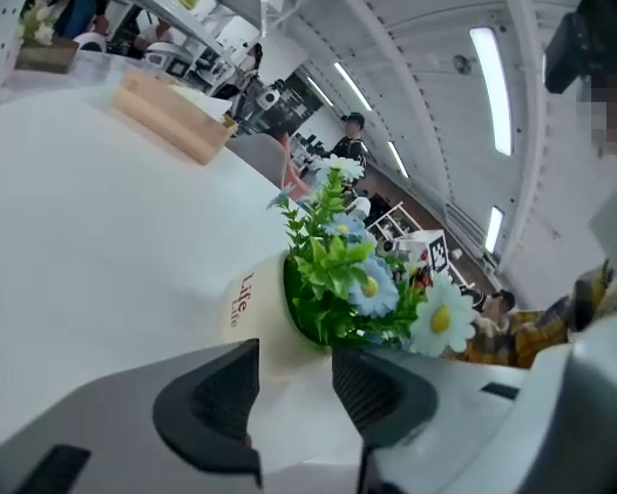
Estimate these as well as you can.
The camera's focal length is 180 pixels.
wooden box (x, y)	column 169, row 119
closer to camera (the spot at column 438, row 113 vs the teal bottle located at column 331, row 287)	Can't see any teal bottle.
